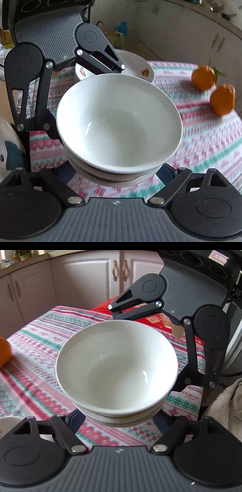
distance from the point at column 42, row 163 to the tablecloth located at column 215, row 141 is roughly 14.6 in
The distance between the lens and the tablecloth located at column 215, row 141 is 11.2 in.
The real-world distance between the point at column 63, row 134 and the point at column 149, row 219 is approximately 2.9 in.
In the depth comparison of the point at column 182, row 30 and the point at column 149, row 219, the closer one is the point at column 149, row 219.
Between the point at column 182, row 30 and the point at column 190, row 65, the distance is 33.3 in.
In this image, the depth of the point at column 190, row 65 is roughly 18.7 in.
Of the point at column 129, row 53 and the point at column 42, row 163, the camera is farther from the point at column 129, row 53.
